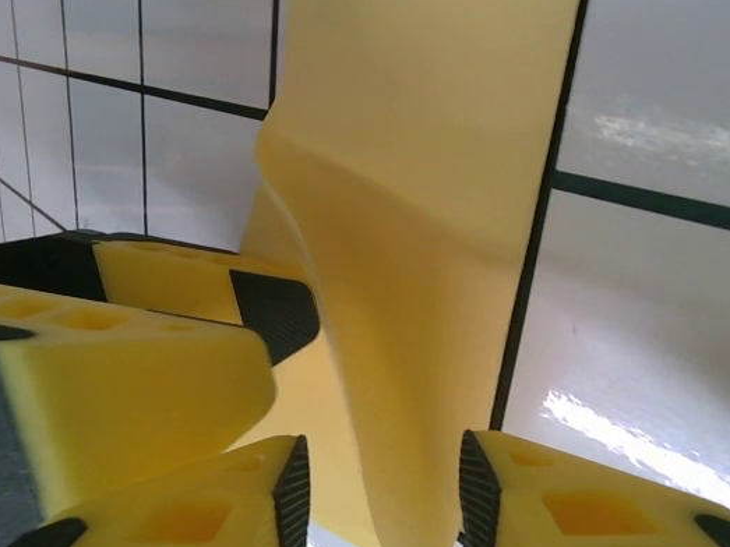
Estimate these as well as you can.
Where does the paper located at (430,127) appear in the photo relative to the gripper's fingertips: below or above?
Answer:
above
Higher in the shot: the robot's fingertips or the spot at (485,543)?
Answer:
the robot's fingertips
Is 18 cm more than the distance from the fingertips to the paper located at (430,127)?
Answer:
yes
